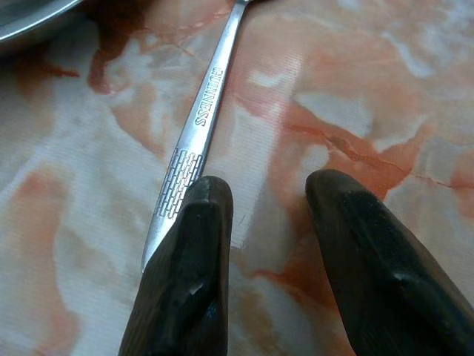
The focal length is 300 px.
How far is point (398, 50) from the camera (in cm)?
14.6
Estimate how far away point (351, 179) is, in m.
0.085
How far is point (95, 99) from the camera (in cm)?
12.3
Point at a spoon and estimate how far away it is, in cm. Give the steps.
Pixel: (204, 112)
Endpoints: (182, 131), (210, 140)
Apparent size = sqrt((210 - 182)**2 + (140 - 131)**2) = 29 px
Actual size ~ 1.1 cm
Depth = focal length * actual size / apparent size = 300 * 1.1 / 29 = 11.4 cm
